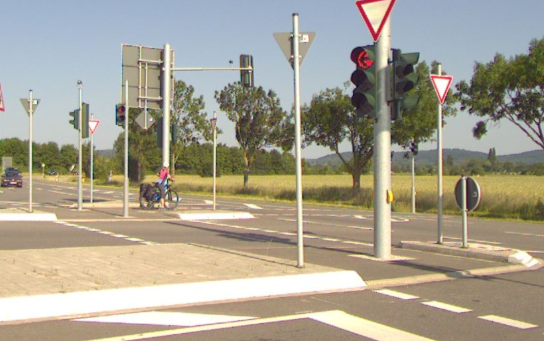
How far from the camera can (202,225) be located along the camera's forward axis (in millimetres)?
15705

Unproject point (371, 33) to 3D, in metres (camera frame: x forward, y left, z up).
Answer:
(11.31, -1.62, 2.20)

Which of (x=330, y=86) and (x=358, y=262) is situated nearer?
(x=358, y=262)

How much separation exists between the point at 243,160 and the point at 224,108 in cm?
503

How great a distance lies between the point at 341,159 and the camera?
162 ft

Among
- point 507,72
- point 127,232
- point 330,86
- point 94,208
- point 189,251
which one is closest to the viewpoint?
point 189,251

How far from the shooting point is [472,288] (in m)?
8.39

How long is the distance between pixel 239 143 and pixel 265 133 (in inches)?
179

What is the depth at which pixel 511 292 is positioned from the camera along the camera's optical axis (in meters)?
8.25

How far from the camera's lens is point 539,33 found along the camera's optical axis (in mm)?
35664

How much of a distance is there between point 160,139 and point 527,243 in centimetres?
1416

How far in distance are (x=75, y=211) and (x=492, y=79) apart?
24930 millimetres

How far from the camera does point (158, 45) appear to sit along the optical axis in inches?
983

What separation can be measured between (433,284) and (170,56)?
18.4 m

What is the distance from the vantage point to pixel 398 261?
33.9 ft

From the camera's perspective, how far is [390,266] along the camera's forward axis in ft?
31.9

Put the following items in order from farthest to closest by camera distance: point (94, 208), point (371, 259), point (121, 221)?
point (94, 208)
point (121, 221)
point (371, 259)

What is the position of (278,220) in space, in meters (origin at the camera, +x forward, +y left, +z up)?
(18.13, -0.10, -1.30)

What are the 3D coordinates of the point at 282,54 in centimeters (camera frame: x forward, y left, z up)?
(884, -12, 148)

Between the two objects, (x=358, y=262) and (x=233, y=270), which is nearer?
(x=233, y=270)

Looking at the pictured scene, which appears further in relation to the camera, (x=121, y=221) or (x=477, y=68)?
(x=477, y=68)

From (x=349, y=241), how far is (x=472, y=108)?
25.4 metres

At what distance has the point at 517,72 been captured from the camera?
34856mm
